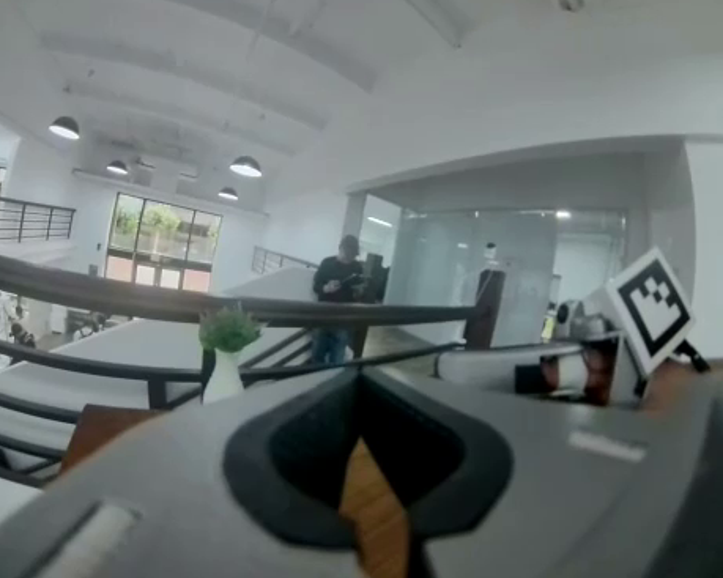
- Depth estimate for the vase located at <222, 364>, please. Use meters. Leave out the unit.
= 0.502
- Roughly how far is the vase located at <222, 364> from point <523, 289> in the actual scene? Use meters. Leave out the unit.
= 3.785
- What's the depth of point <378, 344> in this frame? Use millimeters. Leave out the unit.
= 3870
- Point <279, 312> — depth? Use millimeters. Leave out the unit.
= 708
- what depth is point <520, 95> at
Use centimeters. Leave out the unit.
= 125.8
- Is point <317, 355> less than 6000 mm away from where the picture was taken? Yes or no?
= Yes
